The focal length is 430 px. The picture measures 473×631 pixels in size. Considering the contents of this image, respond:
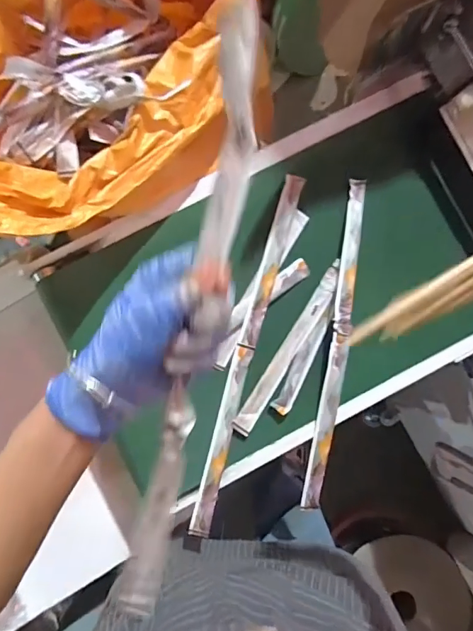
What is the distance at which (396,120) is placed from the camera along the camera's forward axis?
69.9cm

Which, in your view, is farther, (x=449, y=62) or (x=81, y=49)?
(x=449, y=62)

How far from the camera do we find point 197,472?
0.626 meters

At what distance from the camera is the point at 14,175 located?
0.558 meters

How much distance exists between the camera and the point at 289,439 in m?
0.638

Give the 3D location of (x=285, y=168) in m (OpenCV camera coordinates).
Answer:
(0.075, -0.227, 0.681)

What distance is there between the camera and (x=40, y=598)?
755mm

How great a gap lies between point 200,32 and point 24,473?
623 millimetres

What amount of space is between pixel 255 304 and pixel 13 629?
0.702 meters

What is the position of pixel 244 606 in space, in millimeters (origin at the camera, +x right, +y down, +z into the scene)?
(8, 271, 393)

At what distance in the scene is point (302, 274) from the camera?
2.178 ft

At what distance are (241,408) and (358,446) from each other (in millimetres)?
792

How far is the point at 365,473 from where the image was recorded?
128.0 cm

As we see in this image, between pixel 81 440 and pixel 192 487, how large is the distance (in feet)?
1.258

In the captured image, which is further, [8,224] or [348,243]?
[348,243]

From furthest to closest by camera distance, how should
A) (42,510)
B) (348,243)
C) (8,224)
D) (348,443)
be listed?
(348,443) → (348,243) → (8,224) → (42,510)

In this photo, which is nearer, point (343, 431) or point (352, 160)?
point (352, 160)

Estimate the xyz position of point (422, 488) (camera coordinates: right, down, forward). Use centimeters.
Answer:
(50.3, 46.8, 114.9)

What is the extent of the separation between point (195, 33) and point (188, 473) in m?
0.631

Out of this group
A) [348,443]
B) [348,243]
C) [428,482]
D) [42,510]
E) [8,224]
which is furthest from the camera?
[348,443]

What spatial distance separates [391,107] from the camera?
0.698 m

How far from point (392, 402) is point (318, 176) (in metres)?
0.711

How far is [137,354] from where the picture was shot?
0.842ft
